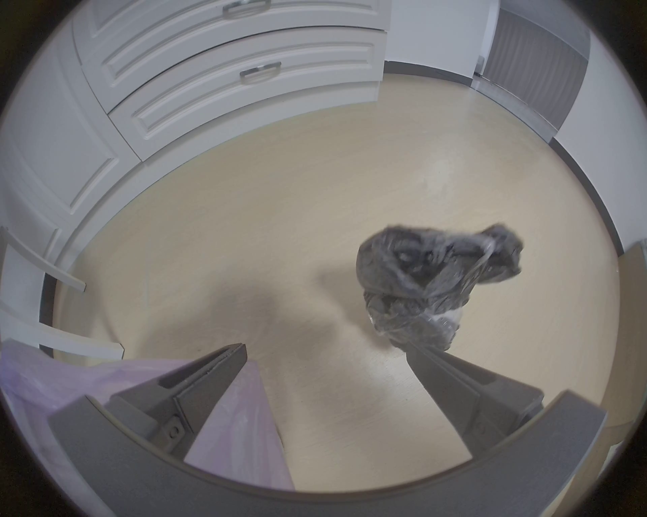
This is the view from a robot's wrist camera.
1. Is the camera closer to pixel x=358, y=378 than to pixel x=431, y=253?
No.
2. What depth does the camera see pixel x=265, y=399 at, in inches? A rough figure will do. Just the number.
7
3. Pixel x=166, y=222 is how far from the camera, in inches? A rough figure will do. Just the number.
12
